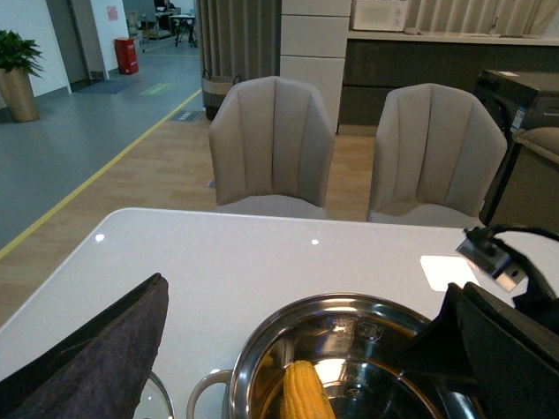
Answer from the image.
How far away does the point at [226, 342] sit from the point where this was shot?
51.9cm
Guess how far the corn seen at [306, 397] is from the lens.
34.6cm
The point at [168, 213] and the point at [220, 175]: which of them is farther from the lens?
The point at [220, 175]
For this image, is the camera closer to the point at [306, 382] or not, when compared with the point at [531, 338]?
No
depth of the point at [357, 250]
73.1cm
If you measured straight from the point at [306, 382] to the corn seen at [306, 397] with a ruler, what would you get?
1.6cm
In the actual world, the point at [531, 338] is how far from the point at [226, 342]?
49.4cm
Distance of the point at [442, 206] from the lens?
146.3cm
